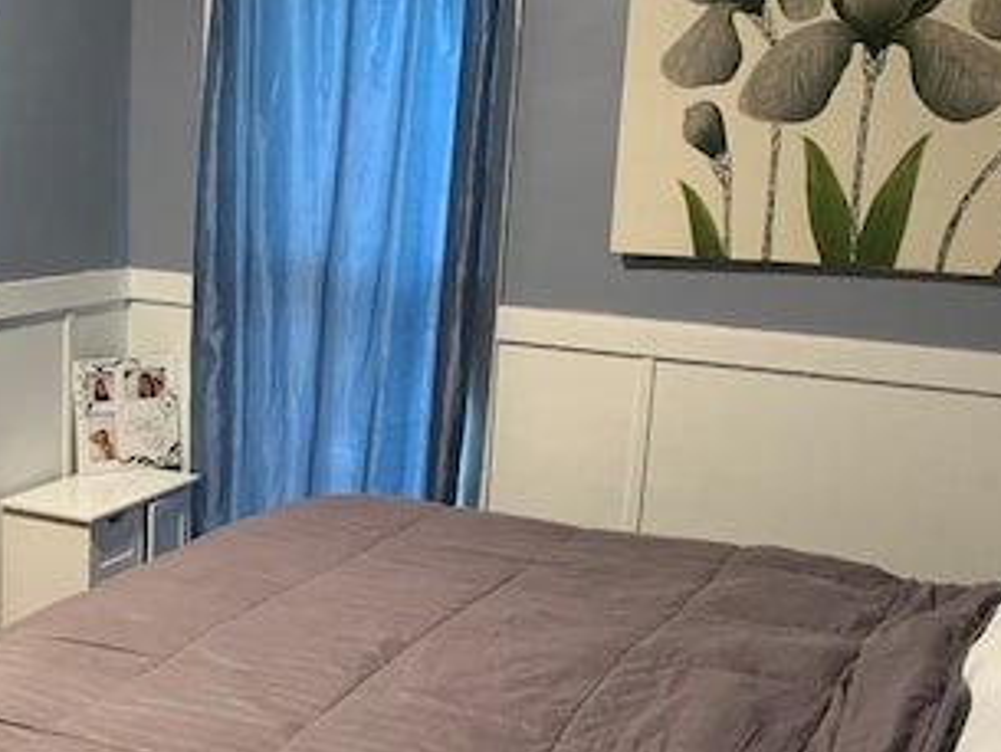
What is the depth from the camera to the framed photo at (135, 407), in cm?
386.1
